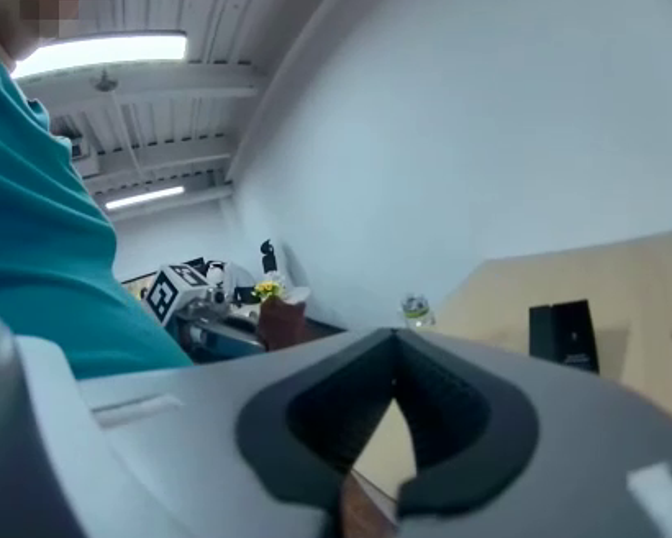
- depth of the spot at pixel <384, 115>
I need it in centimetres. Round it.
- That's 117 centimetres.
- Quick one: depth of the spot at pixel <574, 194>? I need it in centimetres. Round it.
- 61 centimetres from the camera.
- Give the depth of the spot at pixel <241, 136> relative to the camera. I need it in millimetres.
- Roughly 2923 millimetres from the viewpoint.
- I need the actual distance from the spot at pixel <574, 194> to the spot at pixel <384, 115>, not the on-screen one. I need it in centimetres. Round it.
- About 103 centimetres, straight-line.
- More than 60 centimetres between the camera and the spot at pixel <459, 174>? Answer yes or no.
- yes
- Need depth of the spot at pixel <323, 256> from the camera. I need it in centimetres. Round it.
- It's roughly 232 centimetres from the lens.
